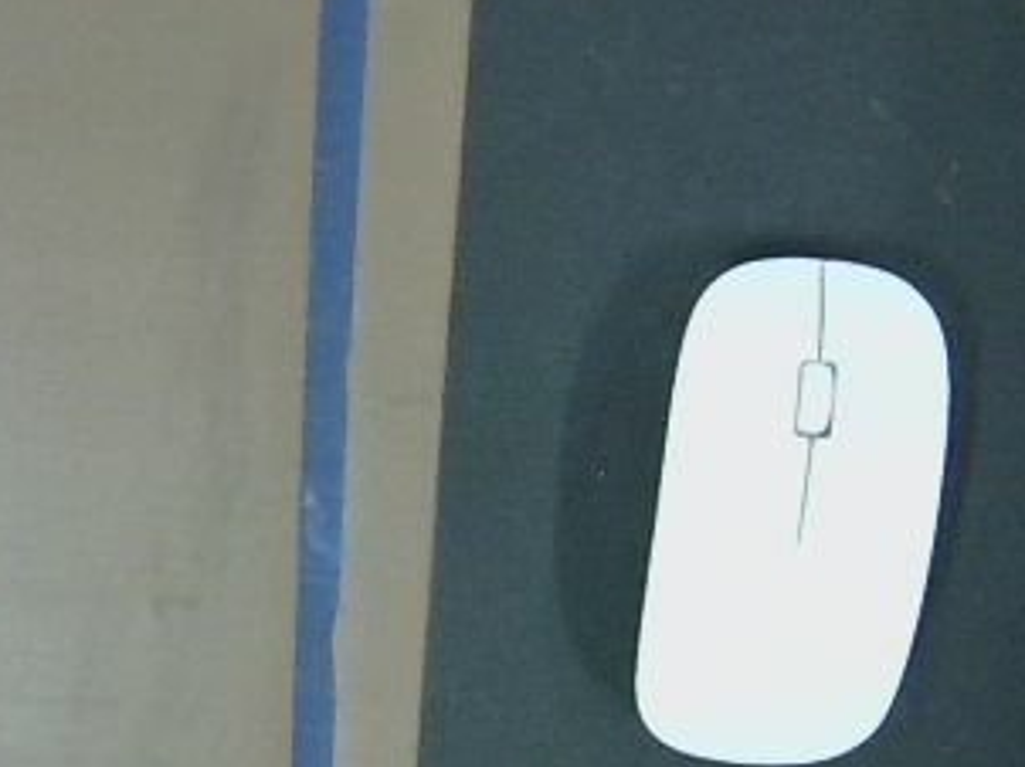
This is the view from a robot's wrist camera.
For my lab report, what is the width of the mouse? In cm, please. A rough figure will do. Tell me briefly.

Something like 6 cm.

How far does the mouse extend at its longest? In cm, please. A rough figure will do. Tell me briefly.

Roughly 11 cm at its longest.

